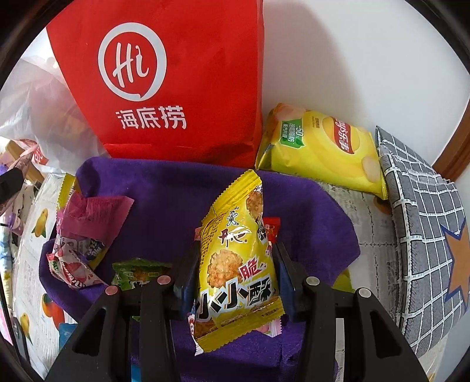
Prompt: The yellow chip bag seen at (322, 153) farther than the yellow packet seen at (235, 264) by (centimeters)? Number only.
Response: 10.9

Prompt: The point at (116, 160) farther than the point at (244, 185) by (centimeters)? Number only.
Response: 10.9

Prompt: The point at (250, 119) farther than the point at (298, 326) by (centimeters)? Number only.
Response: 3.4

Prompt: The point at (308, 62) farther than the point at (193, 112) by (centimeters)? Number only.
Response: 3.9

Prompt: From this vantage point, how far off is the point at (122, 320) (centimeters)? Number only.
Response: 5.3

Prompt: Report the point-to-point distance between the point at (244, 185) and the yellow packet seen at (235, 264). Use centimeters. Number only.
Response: 3.9

